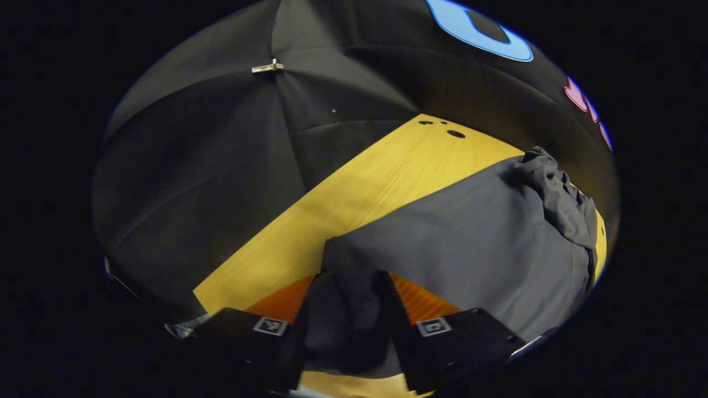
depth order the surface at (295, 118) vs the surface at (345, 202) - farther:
the surface at (295, 118)
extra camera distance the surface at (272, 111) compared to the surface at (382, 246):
27.0 cm
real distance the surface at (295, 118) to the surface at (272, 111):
7.8 cm
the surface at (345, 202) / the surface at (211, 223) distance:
53.5 cm
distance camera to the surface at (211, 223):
45.5 cm
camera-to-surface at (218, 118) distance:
33.9 cm
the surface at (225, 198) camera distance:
46.5 cm
